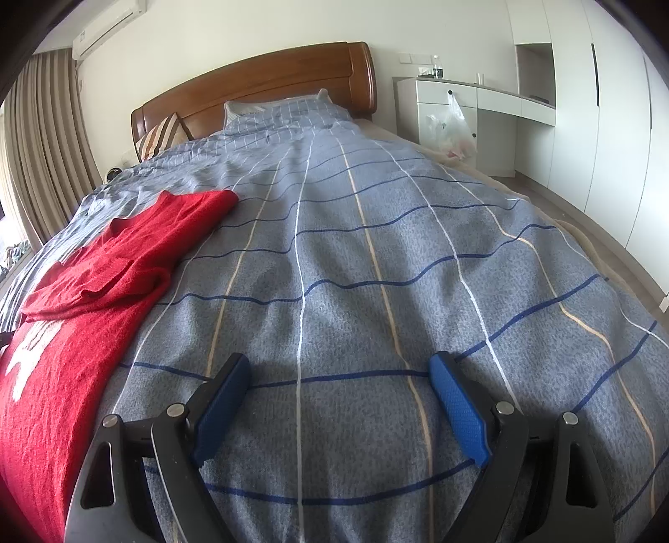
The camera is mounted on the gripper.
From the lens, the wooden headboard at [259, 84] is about 119.7 centimeters away.
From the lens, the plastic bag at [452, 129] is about 114.9 centimeters away.
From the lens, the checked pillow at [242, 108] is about 118.5 centimeters away.
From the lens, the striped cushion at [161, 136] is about 122.6 centimeters away.
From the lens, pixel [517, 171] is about 171.6 centimeters away.
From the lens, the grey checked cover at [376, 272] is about 13.9 centimeters away.
